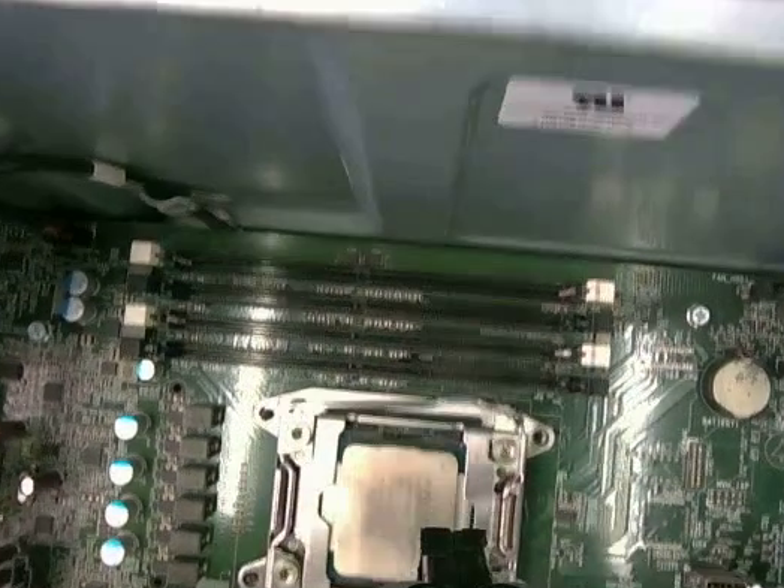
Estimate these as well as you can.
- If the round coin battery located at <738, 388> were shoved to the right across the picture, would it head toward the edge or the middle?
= the edge
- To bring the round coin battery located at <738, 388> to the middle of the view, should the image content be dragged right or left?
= left
